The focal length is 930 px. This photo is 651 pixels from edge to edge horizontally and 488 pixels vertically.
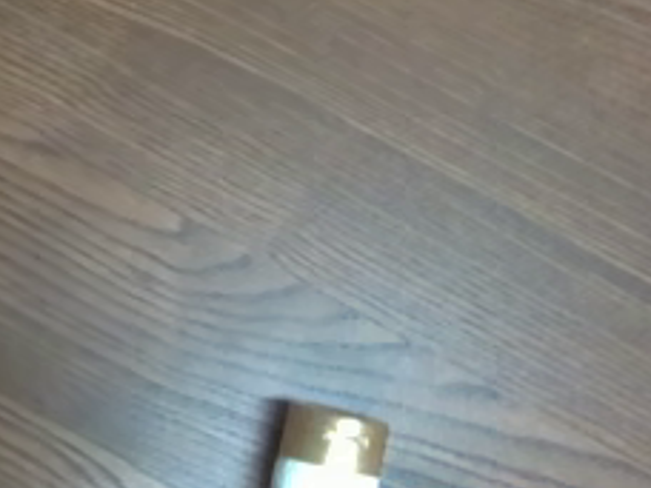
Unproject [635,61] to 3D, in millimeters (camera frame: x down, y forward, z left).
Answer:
(-100, 555, -166)

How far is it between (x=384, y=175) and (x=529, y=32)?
11.8cm

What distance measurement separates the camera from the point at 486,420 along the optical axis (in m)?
0.50

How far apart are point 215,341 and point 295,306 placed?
0.04m

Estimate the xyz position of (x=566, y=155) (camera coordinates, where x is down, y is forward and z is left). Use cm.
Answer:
(-4.7, 53.5, -12.5)

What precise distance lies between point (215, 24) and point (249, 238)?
0.12 metres

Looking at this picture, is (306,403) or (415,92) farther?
(415,92)

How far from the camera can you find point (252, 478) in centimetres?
45.9

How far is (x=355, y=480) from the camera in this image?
436mm

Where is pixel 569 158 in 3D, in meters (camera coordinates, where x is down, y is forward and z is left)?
(-0.045, 0.535, -0.127)

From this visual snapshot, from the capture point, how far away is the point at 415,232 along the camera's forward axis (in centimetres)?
50.5

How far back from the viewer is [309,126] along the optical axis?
49.9cm

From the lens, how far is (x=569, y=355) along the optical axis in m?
0.52

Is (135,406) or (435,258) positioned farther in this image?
(435,258)

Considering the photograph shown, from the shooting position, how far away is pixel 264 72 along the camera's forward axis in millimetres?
498

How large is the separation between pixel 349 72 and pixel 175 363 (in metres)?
0.18

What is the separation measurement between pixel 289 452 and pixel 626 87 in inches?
10.98

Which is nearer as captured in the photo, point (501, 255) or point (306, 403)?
point (306, 403)

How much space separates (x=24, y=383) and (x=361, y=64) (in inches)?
9.64

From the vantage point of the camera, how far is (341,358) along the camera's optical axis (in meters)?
0.48

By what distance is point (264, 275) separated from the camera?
1.570 feet
